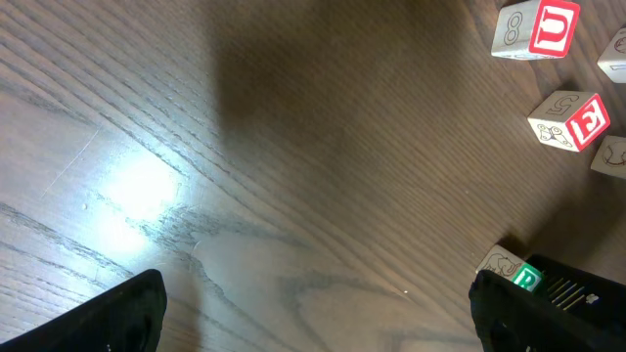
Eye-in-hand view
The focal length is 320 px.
Is pixel x=549, y=114 less than 0.1 m from the camera?
no

What's the depth of pixel x=593, y=111 in this frame, in meters?
0.214 m

Judge whether pixel x=121, y=56 lies more than 0.4 m away from the camera.
no

I want to know how far pixel x=255, y=204 is from the camera. Use meters.
0.208 m

When you look at this photo, can you tell me which of the two, pixel x=362, y=118 or pixel x=559, y=240, is positioned farther away from the camera that took it?
pixel x=559, y=240

